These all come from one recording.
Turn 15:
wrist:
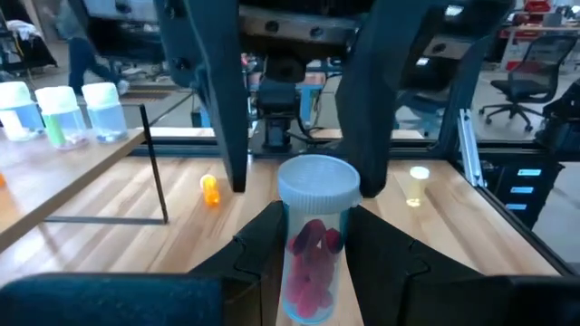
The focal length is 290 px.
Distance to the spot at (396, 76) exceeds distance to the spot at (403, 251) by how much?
I'd say 3.1 centimetres.
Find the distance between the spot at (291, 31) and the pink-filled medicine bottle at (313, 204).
~7.0 centimetres
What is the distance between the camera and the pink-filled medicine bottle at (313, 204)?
9.1 centimetres or so.
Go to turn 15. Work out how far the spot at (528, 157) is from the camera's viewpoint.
Around 61.0 centimetres.
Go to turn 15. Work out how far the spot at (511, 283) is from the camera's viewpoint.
It's about 3.7 centimetres away.
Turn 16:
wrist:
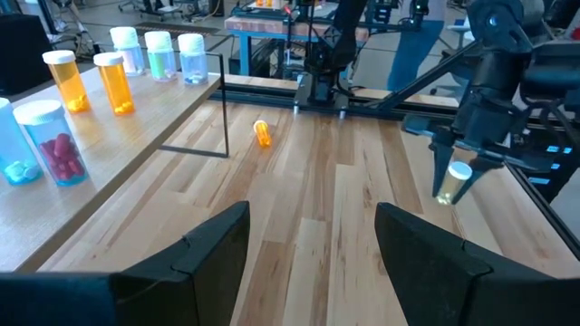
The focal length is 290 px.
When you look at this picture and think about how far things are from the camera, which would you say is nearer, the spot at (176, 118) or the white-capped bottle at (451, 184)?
The spot at (176, 118), I think.
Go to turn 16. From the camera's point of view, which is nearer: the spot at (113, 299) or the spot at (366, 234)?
The spot at (113, 299) is nearer the lens.
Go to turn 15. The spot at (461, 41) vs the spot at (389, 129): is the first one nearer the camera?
nope
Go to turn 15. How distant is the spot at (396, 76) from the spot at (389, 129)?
Best guess: 2.0 centimetres.
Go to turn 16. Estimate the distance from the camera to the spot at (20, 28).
About 256.2 centimetres.
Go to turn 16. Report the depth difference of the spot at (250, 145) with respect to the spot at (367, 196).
The spot at (250, 145) is 10.6 centimetres farther back.
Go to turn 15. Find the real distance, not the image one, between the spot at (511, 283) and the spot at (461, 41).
About 12.2 centimetres apart.
